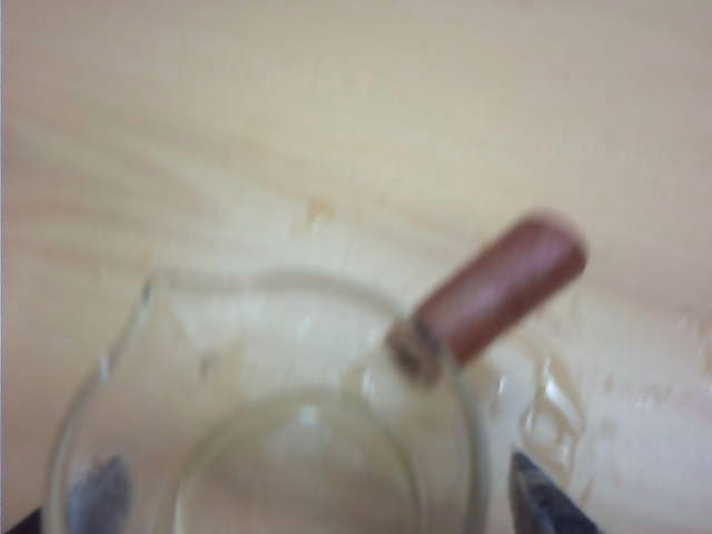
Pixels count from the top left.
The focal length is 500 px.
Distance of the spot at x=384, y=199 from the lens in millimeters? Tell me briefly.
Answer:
172 millimetres.
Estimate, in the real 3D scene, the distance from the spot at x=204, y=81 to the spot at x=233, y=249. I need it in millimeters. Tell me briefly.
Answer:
Roughly 89 millimetres.
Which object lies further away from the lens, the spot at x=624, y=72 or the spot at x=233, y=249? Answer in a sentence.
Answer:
The spot at x=624, y=72 is the more distant one.
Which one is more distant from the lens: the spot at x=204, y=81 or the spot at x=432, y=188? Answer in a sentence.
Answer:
The farther one is the spot at x=204, y=81.
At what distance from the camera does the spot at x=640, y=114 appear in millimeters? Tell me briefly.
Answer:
205 millimetres from the camera.
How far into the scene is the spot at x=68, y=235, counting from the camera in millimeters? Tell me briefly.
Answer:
158 millimetres from the camera.
